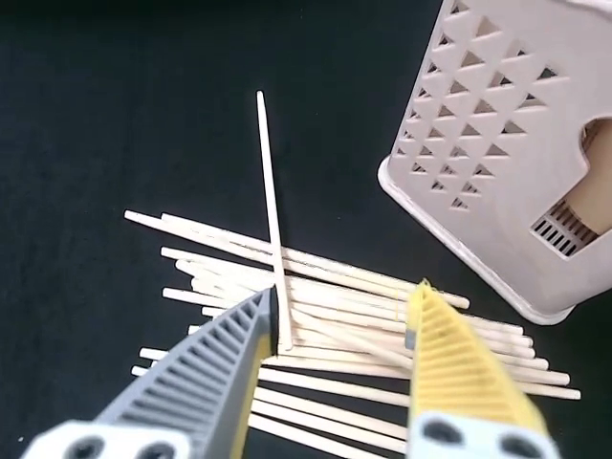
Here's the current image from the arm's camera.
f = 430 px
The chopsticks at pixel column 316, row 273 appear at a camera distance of 261 millimeters.
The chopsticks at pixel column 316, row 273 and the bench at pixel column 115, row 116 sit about 182 millimeters from each other.
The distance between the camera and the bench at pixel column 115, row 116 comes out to 309 millimeters.
